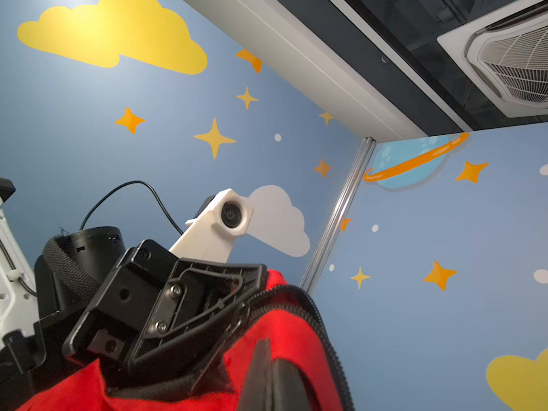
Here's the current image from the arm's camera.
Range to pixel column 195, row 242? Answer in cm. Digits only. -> 22.2
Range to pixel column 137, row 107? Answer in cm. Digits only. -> 65.0
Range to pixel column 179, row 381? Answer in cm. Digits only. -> 13.6
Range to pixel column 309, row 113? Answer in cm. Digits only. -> 83.6
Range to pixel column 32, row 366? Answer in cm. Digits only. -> 21.6
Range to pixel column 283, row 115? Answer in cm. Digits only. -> 80.4
